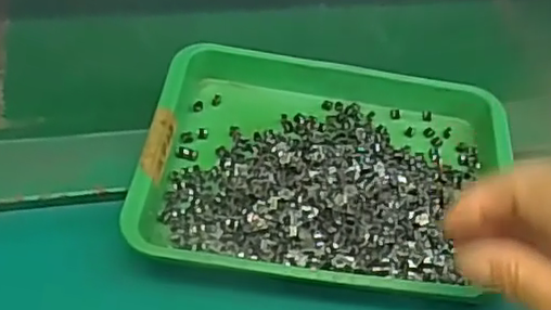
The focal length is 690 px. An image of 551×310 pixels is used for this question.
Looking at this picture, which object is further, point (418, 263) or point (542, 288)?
point (418, 263)

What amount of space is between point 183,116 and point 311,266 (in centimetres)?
13.9

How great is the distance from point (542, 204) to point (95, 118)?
1.044ft

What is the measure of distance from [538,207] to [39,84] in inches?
13.83

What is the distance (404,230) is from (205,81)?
173 millimetres

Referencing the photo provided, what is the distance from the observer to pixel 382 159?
416mm

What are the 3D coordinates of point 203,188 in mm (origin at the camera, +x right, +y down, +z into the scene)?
(-41, 19, 397)

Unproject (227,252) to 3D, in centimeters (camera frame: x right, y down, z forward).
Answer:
(-2.5, 5.1, 36.5)

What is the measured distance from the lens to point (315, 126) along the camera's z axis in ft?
1.436

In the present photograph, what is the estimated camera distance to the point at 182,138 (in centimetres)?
42.4

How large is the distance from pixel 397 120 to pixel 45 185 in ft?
0.731

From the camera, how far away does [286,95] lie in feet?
1.505

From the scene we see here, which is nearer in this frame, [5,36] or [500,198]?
[500,198]

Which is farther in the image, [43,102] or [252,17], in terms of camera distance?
[252,17]

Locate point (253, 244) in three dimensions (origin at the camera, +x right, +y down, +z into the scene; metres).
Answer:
(-0.012, 0.047, 0.364)

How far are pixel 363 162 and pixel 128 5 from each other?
25.5 centimetres

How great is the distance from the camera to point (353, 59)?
21.20 inches

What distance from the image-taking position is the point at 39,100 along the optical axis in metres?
0.474

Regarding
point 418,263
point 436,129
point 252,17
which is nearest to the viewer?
point 418,263

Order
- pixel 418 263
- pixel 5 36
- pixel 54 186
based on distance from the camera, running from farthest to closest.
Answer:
pixel 5 36
pixel 54 186
pixel 418 263

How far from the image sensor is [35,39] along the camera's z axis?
1.676 ft

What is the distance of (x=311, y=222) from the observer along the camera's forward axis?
0.369m

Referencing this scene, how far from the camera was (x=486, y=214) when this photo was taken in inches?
10.95
